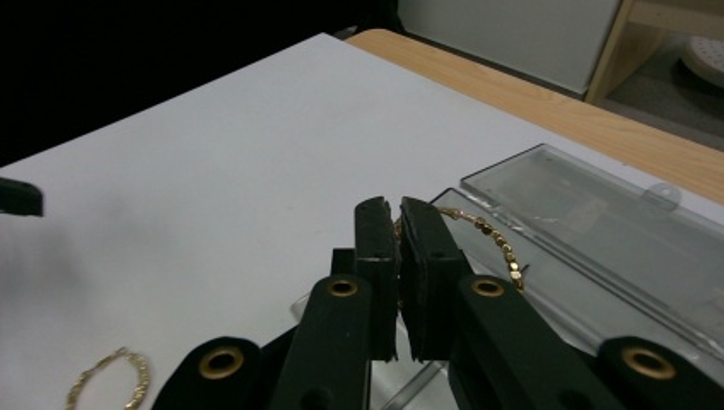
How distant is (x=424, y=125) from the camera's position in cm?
35.5

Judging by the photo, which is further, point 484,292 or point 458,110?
point 458,110

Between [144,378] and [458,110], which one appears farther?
[458,110]

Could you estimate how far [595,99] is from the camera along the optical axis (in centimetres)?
135.8

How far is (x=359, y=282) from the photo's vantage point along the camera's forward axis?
71 mm

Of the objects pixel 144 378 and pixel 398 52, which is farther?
pixel 398 52

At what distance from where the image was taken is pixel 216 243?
27.8 cm

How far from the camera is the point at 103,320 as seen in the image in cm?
24.2

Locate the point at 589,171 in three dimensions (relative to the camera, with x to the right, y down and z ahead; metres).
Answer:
(0.179, -0.026, 0.290)

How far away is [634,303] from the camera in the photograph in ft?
0.571

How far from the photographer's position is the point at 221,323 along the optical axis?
0.232 metres

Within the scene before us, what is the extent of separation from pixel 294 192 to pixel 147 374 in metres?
0.160

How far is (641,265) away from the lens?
0.228m

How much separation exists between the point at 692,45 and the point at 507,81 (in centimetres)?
151.5

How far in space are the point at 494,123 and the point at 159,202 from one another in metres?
0.308

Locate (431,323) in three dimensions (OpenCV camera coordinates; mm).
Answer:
(14, 24, 75)

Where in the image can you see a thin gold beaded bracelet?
(494, 238)

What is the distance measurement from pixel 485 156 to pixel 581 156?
0.076 metres
